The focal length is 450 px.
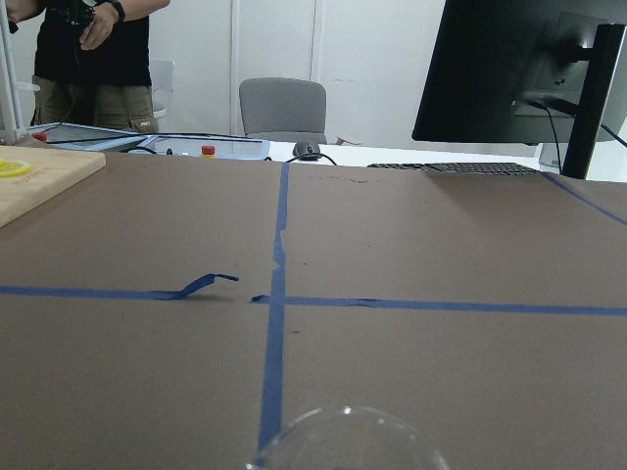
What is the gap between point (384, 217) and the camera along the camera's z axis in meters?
0.48

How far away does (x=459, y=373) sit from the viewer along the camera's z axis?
0.827ft

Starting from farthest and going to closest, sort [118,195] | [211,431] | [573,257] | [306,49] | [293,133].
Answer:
[306,49] → [293,133] → [118,195] → [573,257] → [211,431]

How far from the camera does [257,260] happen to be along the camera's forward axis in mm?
365

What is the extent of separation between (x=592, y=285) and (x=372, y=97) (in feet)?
7.53

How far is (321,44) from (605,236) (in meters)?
2.17

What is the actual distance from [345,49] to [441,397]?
2422 mm

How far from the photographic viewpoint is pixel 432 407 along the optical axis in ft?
0.74

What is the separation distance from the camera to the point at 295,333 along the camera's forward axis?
277 millimetres

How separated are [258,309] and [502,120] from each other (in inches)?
25.35

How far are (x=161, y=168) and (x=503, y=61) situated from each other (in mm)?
550

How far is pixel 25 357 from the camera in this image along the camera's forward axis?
238 mm

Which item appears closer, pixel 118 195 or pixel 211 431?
pixel 211 431

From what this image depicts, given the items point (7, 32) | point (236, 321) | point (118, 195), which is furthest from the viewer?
point (7, 32)

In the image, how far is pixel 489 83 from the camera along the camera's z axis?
2.398ft

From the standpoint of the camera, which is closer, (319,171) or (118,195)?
(118,195)

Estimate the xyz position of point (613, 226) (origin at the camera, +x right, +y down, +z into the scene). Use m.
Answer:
(0.343, -0.008, 0.518)

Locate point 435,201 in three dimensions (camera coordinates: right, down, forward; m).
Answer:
(0.148, -0.040, 0.556)

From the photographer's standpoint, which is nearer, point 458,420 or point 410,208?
point 458,420

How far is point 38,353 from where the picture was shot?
24.1 centimetres

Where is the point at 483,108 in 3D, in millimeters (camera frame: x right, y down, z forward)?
(279, -207, 749)

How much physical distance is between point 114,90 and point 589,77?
1.39m

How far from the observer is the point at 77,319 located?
27.3cm
